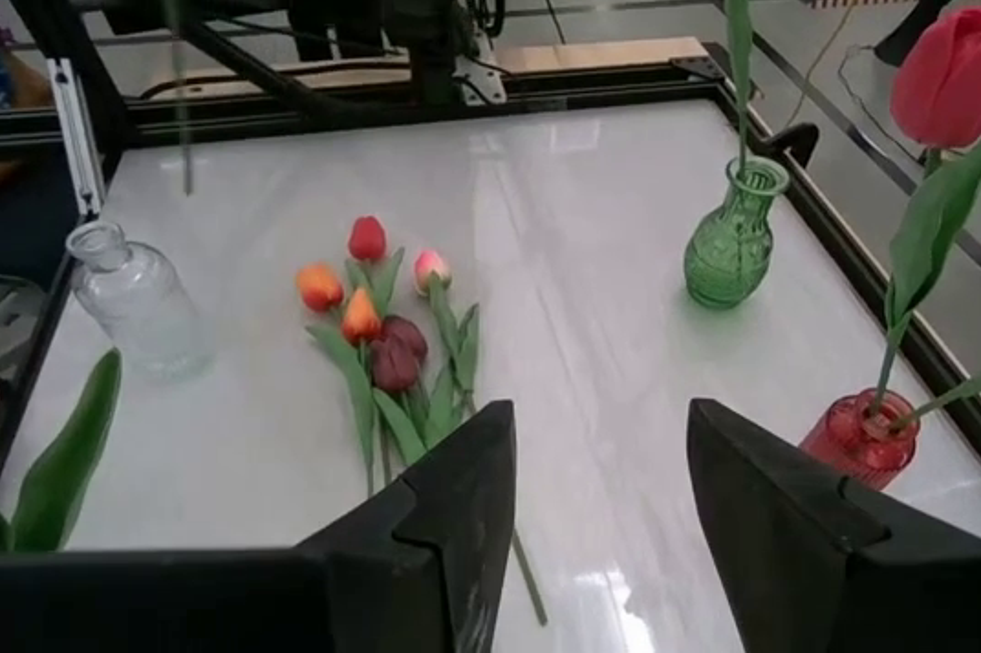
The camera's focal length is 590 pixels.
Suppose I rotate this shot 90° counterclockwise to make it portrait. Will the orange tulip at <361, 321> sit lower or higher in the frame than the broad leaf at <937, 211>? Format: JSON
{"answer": "lower"}
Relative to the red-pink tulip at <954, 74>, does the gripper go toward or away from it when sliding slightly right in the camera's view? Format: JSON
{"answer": "toward"}
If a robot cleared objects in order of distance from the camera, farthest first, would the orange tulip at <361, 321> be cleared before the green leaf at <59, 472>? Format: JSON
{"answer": "yes"}
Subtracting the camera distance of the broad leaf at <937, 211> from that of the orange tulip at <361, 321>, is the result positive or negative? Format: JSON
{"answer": "positive"}
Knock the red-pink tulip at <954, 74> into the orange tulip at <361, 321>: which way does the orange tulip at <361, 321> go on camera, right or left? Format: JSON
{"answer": "left"}
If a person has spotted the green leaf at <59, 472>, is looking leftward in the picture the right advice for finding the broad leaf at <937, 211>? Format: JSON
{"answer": "no"}
